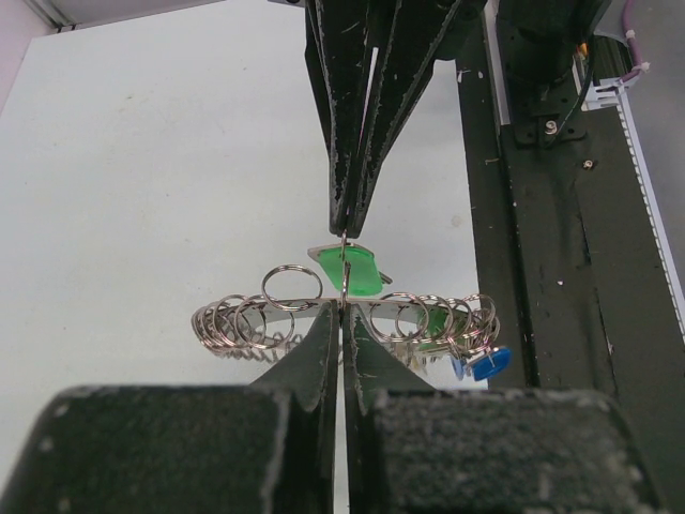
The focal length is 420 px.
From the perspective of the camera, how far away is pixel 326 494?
0.072 meters

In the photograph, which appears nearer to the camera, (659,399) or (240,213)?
(659,399)

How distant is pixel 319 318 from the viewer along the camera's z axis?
0.125m

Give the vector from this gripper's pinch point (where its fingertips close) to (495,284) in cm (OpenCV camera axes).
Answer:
(14.5, 0.5, 25.1)

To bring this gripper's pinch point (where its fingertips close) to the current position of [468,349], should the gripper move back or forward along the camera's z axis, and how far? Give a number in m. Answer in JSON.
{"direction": "forward", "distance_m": 0.052}

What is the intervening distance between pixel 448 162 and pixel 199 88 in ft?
1.219

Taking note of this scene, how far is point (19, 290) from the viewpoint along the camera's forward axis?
0.525m

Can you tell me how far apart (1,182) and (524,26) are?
711mm

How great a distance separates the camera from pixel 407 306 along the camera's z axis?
0.169 m

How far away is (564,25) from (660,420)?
0.341 metres

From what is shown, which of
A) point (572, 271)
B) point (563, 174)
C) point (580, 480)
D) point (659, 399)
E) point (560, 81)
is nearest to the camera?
point (580, 480)

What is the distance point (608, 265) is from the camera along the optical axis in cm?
37.8

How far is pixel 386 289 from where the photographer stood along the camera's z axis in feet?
1.380

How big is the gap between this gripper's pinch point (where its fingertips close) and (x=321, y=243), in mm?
308

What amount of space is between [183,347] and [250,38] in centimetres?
44.8

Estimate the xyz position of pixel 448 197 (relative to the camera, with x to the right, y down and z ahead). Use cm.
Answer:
(10.9, -6.6, 44.3)

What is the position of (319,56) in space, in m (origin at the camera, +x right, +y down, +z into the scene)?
(-0.008, -0.063, 0.129)

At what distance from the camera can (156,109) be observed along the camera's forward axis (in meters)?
0.591

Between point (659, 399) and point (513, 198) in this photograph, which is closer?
point (659, 399)

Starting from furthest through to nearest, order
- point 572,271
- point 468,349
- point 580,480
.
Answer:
point 572,271
point 468,349
point 580,480

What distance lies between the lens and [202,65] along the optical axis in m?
0.604

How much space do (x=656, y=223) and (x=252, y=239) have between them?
40.5 cm

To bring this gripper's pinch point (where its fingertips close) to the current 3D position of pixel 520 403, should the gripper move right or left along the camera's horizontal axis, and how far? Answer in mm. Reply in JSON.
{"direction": "right", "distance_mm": 16}

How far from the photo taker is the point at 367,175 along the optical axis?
0.465ft

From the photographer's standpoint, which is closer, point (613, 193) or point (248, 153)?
point (613, 193)

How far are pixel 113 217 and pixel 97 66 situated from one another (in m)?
0.296

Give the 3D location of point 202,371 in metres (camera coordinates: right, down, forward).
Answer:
(-0.148, 0.115, 0.431)
